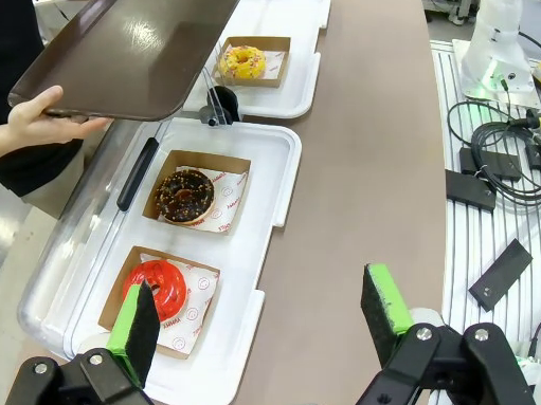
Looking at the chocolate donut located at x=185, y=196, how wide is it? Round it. It's about 4 inches across.
